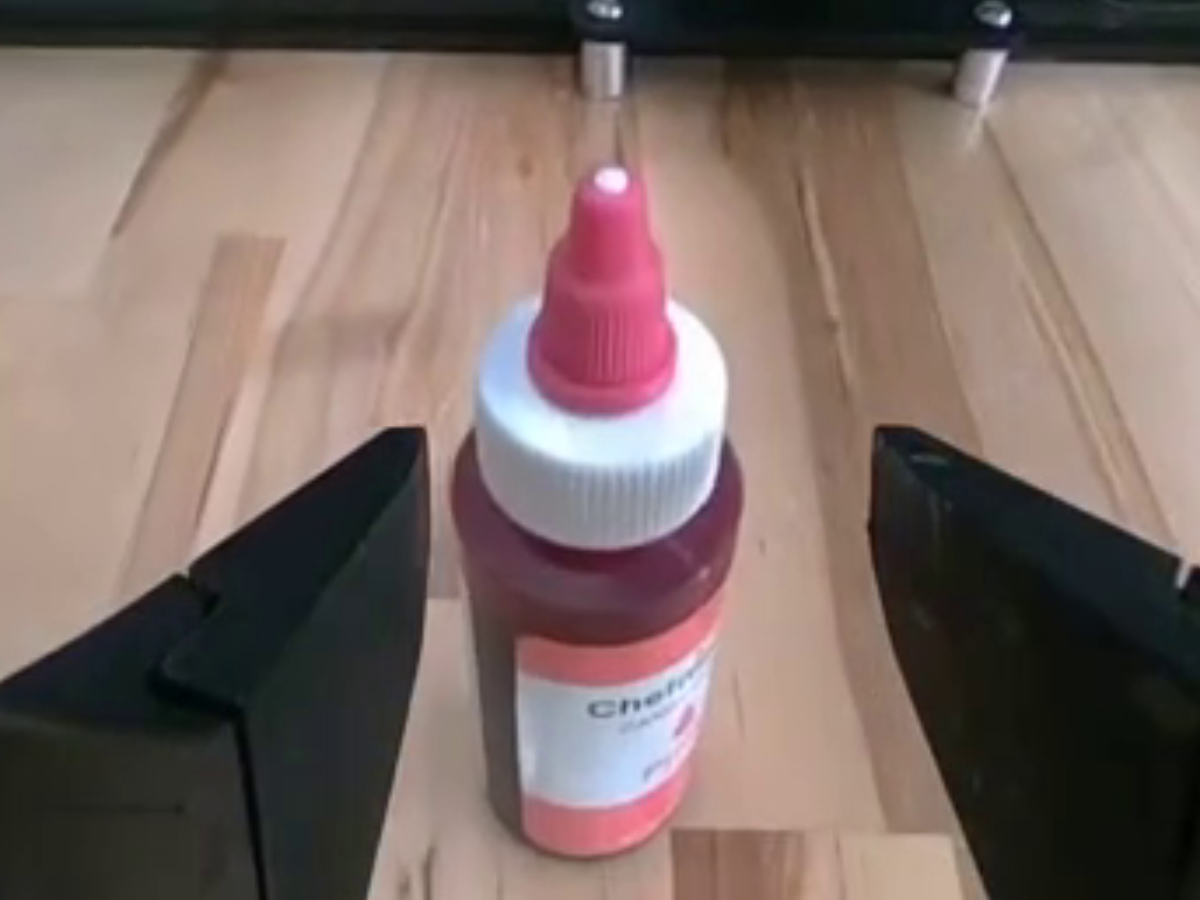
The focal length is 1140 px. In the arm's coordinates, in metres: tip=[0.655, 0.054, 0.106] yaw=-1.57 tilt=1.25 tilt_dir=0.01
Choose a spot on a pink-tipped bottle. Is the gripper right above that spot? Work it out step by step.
Pink-tipped bottle: pixel (593, 478)
Where the gripper would land: (659, 633)
Error right in the image ≈ -0.007 m
Error up in the image ≈ 0.006 m
Image right, in the arm's axes = (cos(yaw), sin(yaw)) = (cos(-1.57), sin(-1.57)) = (0.001, -1.000)
Image up, in the arm's axes = (-sin(yaw), cos(yaw)) = (1.000, 0.001)
Move = error right × image right + error up × image up = -0.007 × (0.001, -1.000) + 0.006 × (1.000, 0.001) = (0.006, 0.007) m
Target = tip + move = (0.655, 0.054) + (0.006, 0.007) = (0.661, 0.061) m
Length of the move = √(0.006² + 0.007²) = 0.009 m
Lined up (within 0.02 m)? 0.009 < 0.02, so yes
